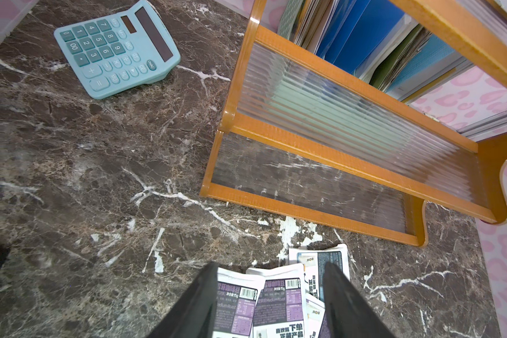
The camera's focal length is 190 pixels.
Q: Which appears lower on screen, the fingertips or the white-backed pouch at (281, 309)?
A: The white-backed pouch at (281, 309).
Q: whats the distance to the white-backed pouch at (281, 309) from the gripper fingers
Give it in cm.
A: Roughly 26.1 cm.
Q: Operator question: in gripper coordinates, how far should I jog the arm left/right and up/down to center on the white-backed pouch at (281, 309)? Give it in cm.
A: Right 1.5 cm and down 23.6 cm.
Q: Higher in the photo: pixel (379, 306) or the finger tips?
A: The finger tips.
